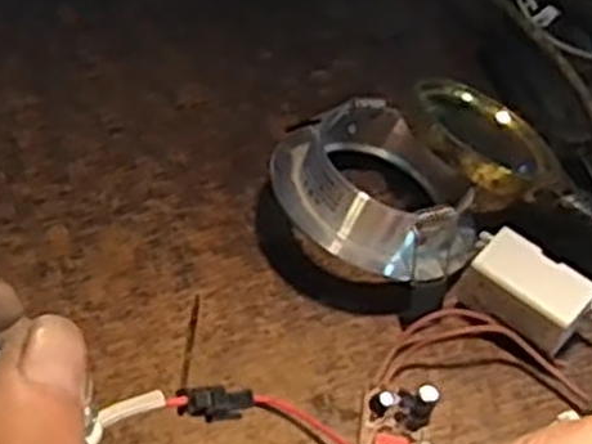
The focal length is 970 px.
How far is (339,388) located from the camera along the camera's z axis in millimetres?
343

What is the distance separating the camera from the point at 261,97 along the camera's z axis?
43.1 centimetres

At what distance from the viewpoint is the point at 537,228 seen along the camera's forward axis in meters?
0.39

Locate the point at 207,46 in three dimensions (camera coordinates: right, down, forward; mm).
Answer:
(-41, -80, 445)

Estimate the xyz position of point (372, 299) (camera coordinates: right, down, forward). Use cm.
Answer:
(2.8, 2.9, 36.6)

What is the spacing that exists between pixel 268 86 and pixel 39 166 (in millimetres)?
109

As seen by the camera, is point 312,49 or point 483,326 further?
point 312,49

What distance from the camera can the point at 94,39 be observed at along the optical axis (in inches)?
17.37

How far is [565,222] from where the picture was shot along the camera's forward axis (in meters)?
0.38

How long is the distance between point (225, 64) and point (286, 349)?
149 millimetres

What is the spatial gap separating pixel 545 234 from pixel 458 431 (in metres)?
0.10

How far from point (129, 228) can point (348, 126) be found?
96 mm

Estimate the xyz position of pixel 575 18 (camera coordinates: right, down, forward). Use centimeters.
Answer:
(13.2, -9.6, 47.4)

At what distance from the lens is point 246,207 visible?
390 mm

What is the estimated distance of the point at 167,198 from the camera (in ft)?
1.28

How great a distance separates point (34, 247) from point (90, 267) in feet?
0.08

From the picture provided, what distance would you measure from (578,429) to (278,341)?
13.7 centimetres

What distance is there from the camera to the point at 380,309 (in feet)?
1.20

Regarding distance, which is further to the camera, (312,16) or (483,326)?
(312,16)

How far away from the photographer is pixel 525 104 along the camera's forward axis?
429 mm
